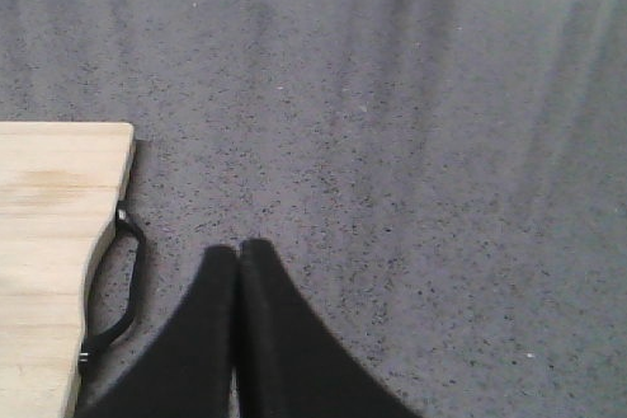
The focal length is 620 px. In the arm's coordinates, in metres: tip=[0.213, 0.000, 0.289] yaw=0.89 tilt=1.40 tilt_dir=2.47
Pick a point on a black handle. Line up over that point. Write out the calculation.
Black handle: at (114, 290)
Spot straight below the gripper: below the image
Offset right in the image ≈ -0.075 m
Offset up in the image ≈ 0.161 m
Image right, in the arm's axes = (cos(yaw), sin(yaw)) = (cos(0.89), sin(0.89)) = (0.629, 0.777)
Image up, in the arm's axes = (-sin(yaw), cos(yaw)) = (-0.777, 0.629)
Move = offset right · image right + offset up · image up = -0.075 · (0.629, 0.777) + 0.161 · (-0.777, 0.629) = (-0.172, 0.043) m
Goal = tip + move = (0.213, 0.000) + (-0.172, 0.043) = (0.041, 0.043) m
Distance to move = √((-0.172)² + 0.043²) = 0.177 m
Lined up before the move (within 0.02 m)? 0.177 ≥ 0.02, so no
